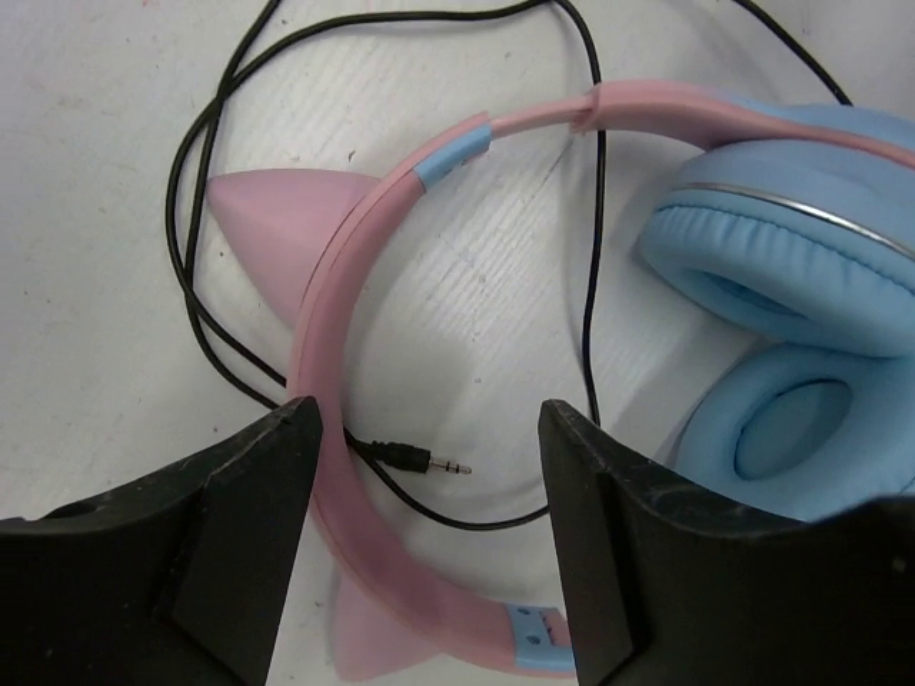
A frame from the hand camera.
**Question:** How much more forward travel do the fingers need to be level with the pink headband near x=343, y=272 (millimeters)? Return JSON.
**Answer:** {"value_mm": 30}

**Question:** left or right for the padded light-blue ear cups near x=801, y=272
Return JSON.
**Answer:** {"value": "right"}

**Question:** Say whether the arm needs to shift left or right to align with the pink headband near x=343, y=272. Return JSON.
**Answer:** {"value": "left"}

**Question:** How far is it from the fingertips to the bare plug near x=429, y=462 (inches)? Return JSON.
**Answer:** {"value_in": 1.8}

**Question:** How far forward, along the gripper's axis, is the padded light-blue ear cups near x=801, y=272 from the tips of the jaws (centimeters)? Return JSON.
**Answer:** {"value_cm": 2.1}

